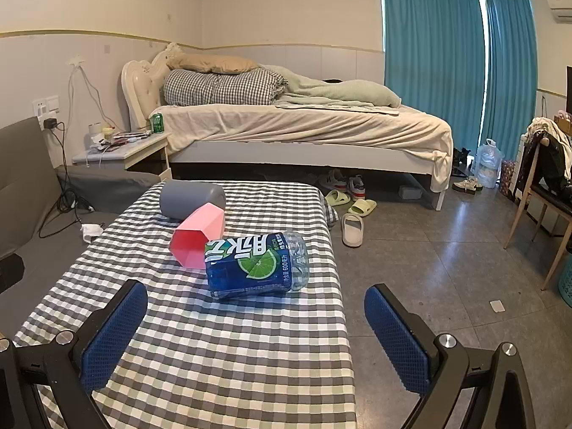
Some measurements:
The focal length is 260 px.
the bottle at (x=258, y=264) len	11 centimetres
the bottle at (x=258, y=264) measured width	7 centimetres
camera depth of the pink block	33 centimetres
